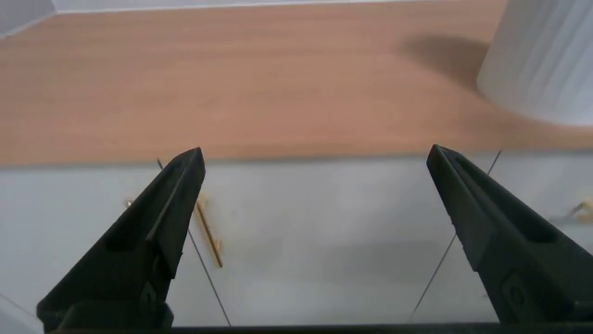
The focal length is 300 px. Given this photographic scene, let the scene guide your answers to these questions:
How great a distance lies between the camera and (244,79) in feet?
1.426

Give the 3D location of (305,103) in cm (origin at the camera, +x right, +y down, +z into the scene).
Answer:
(1.3, -8.5, 38.2)

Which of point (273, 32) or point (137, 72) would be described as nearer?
point (137, 72)

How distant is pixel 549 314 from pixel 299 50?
1.631 ft

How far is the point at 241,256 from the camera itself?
0.474m

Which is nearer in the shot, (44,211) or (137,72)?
(44,211)

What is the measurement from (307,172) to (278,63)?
0.217 meters

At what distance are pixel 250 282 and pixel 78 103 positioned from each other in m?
0.390

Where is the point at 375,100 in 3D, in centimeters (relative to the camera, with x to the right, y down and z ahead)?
(10.2, -8.8, 38.3)

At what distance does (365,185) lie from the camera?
0.356 meters

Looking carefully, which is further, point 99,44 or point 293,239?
point 99,44

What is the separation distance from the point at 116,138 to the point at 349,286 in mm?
472

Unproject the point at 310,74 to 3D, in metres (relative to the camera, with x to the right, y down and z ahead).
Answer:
(0.023, -0.139, 0.438)

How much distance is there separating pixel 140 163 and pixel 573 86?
443 mm

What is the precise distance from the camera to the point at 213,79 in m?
0.438

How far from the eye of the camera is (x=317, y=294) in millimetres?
609

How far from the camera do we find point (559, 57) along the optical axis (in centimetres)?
28.9

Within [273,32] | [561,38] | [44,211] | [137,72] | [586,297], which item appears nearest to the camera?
[586,297]

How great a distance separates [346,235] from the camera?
440mm

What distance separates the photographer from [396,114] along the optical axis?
0.359 metres

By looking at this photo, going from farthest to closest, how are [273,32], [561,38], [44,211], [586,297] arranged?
1. [273,32]
2. [44,211]
3. [561,38]
4. [586,297]

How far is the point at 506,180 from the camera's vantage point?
1.194ft

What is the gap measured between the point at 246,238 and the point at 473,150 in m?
0.307
